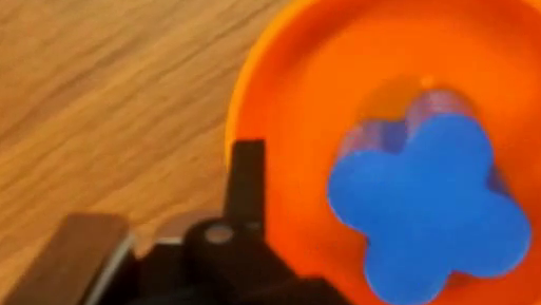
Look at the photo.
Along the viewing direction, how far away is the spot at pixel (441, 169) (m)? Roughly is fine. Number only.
0.17
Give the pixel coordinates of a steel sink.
not found
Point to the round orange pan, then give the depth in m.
(307, 64), 0.20 m
